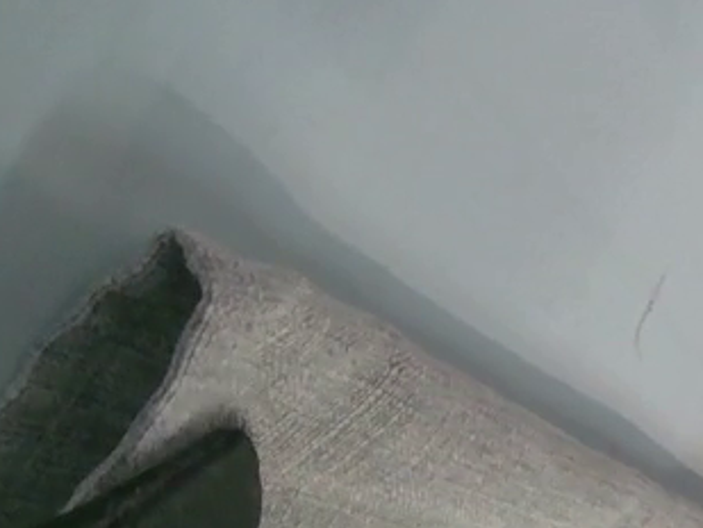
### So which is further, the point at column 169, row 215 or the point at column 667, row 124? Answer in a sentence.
That's the point at column 667, row 124.

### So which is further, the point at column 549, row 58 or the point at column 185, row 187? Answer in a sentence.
That's the point at column 549, row 58.

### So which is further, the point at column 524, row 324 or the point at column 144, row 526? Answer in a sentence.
That's the point at column 524, row 324.

